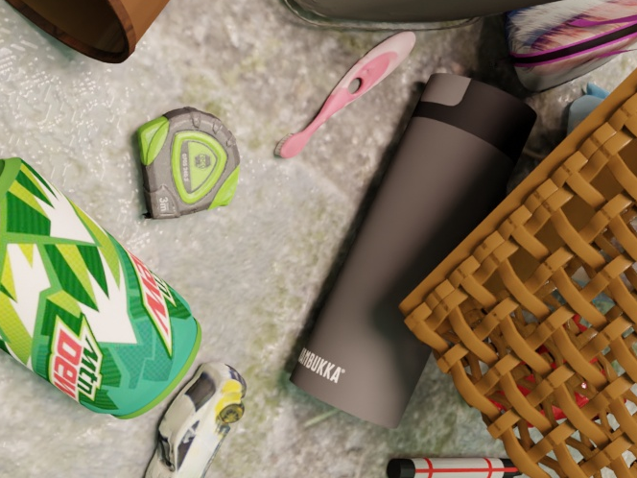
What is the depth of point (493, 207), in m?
0.691
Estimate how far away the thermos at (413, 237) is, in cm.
61.8
